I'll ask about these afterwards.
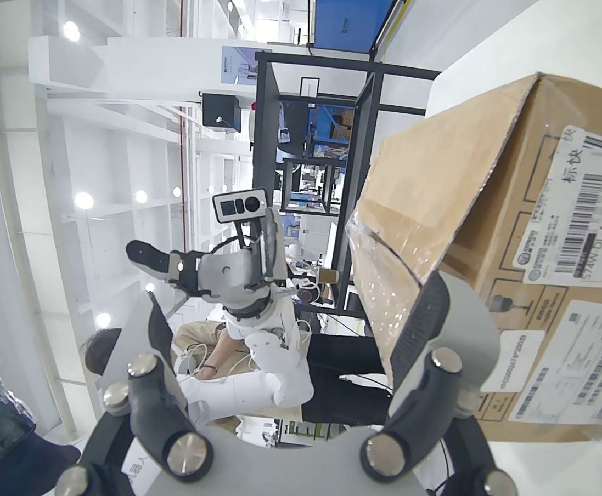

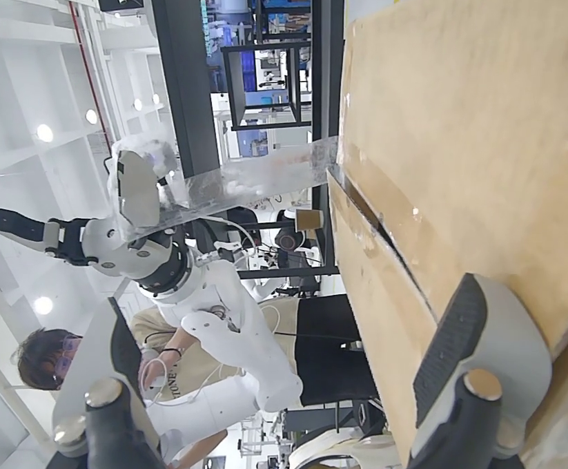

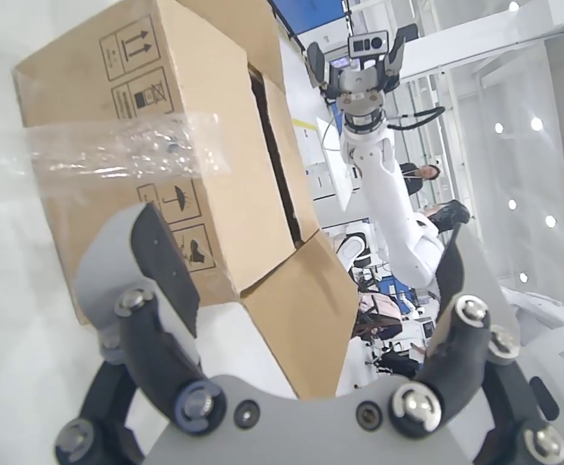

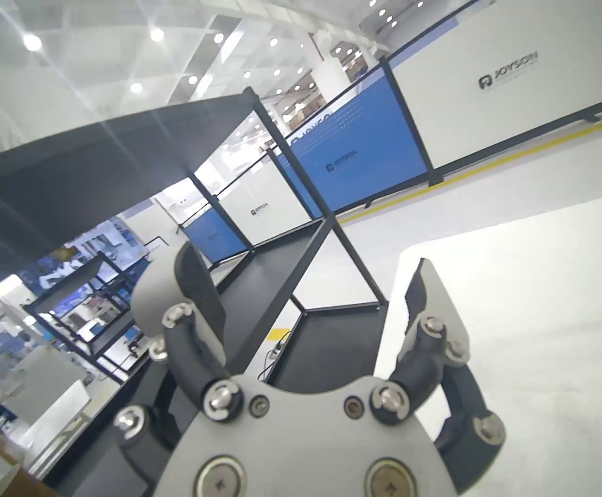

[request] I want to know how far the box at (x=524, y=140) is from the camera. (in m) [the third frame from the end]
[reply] 0.086
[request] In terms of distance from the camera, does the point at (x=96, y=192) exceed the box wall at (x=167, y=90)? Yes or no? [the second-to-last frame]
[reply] Yes
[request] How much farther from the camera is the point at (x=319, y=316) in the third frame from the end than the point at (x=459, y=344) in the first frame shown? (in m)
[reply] 0.853
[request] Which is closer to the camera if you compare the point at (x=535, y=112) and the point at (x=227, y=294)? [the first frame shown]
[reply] point at (x=535, y=112)
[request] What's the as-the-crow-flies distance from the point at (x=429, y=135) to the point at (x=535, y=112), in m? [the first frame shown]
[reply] 0.115
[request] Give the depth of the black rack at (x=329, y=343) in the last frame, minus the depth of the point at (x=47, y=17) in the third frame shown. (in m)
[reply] 0.450
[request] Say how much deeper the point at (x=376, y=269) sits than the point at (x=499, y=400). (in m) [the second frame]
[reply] 0.151
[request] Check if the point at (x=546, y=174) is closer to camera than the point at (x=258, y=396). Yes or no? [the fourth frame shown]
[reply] No
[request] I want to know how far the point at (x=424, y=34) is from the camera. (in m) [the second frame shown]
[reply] 0.142
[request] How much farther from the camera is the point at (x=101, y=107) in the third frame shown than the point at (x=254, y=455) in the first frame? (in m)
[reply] 0.160
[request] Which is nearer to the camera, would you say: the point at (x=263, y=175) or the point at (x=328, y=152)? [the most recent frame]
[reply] point at (x=328, y=152)
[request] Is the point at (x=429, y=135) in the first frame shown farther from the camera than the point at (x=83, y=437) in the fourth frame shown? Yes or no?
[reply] No
